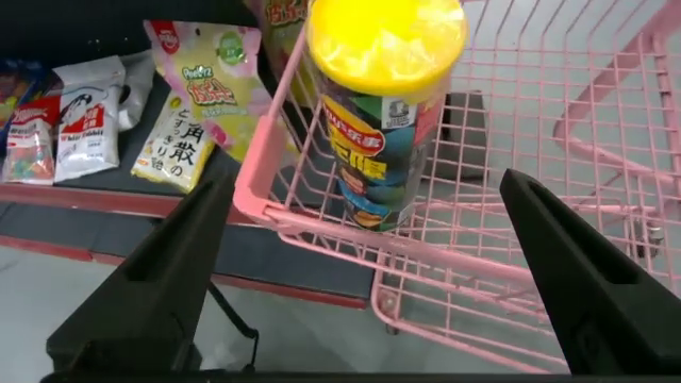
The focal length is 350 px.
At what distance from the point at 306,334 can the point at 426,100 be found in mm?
892

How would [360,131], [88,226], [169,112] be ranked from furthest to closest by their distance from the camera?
[88,226], [169,112], [360,131]

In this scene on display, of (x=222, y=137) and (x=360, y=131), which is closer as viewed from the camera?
(x=360, y=131)

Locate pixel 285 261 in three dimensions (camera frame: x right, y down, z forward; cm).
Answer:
(-13.1, 17.3, 87.5)

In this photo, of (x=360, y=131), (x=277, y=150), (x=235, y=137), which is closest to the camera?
(x=360, y=131)

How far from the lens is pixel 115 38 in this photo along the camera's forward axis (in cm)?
66.9

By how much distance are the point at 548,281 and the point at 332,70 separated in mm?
108

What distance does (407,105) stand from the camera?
156 millimetres

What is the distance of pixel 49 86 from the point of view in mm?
733

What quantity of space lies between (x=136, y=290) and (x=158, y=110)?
2.141ft

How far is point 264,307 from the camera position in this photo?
3.256 feet

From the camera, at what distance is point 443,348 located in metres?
0.83

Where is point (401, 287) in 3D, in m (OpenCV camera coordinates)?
(0.147, 0.222, 0.811)

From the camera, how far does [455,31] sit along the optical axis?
14.5 cm

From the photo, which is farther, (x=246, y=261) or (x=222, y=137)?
(x=246, y=261)

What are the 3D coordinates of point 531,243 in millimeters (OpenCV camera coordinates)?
(59, 15, 105)

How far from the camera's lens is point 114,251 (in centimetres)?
103.3

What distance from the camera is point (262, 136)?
0.25 meters

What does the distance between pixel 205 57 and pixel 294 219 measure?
0.27 meters

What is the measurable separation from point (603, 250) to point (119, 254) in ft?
3.90

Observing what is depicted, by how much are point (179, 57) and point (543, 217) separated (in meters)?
0.43

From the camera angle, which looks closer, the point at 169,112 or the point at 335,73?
the point at 335,73

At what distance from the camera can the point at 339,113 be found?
0.580 feet
